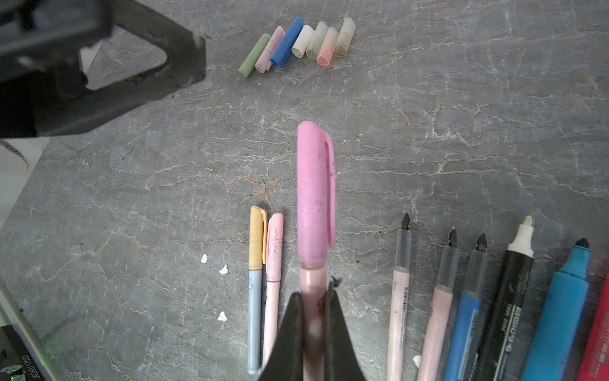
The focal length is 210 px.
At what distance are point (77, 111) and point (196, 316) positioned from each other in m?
0.207

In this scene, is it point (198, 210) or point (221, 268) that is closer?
point (221, 268)

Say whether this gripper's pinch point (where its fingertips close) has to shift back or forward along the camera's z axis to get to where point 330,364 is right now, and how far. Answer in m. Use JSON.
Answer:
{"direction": "back", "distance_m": 0.036}

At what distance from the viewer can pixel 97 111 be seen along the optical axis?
9.3cm

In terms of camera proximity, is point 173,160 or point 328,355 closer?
point 328,355

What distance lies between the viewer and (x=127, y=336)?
0.247 metres

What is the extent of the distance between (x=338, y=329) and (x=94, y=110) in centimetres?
12.8

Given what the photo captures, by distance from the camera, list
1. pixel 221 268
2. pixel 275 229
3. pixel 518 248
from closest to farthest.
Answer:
pixel 518 248 → pixel 275 229 → pixel 221 268

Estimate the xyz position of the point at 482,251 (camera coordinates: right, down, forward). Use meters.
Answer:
(0.121, 0.046, 0.153)

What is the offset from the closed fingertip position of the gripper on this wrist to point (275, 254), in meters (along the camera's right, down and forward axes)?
(-0.033, 0.012, 0.106)

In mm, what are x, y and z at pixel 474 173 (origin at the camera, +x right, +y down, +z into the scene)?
(131, -7, 175)

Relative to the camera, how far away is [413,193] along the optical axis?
186 mm

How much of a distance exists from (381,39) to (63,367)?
0.525 m

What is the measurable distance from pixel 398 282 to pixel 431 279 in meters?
0.027

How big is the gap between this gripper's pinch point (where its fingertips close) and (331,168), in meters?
0.058

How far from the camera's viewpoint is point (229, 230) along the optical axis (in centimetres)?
23.7

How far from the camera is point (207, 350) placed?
21.2 centimetres

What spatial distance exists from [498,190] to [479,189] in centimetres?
1.2

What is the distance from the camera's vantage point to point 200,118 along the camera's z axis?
29.4cm

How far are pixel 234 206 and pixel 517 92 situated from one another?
0.921ft

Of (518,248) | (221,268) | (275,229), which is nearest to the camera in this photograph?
(518,248)

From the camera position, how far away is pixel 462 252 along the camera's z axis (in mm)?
165

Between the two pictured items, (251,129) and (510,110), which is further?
(251,129)

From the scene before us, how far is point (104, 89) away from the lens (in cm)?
9.1

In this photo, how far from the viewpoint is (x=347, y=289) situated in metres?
0.184

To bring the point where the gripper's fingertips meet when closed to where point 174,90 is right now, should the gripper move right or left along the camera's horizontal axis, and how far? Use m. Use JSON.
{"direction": "left", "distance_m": 0.057}

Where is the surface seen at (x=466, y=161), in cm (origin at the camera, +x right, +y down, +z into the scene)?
(12.8, -1.7, 17.9)
